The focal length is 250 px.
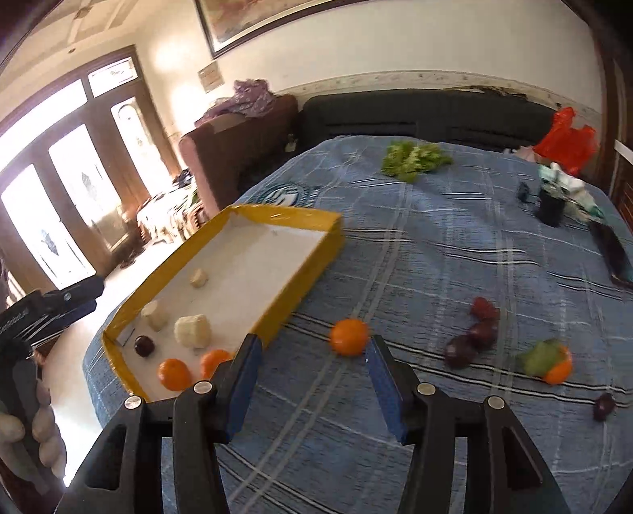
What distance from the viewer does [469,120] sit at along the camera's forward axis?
1020 mm

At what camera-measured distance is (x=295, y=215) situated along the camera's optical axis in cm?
35.6

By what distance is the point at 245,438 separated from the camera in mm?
161

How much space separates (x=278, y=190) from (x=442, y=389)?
1.487ft

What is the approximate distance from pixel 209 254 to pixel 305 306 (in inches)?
8.08

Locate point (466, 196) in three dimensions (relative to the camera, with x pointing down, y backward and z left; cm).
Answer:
(-10.7, -35.4, -25.2)

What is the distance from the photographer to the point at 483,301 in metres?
0.199

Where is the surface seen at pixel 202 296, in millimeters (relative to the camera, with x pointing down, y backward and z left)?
(52, -307, 154)

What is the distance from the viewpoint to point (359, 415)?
0.537 ft

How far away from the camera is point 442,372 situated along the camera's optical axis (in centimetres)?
17.4

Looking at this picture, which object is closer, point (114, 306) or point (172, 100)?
point (114, 306)

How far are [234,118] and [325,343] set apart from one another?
4.795ft

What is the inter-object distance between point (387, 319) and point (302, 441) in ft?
0.449

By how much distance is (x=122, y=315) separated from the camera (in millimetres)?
267

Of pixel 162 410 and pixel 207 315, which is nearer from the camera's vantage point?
pixel 162 410

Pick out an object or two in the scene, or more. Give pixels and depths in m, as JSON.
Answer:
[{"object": "desk", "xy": [437, 247], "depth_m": 0.283}]

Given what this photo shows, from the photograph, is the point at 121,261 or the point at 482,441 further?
the point at 121,261

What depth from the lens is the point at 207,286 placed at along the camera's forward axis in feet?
1.057
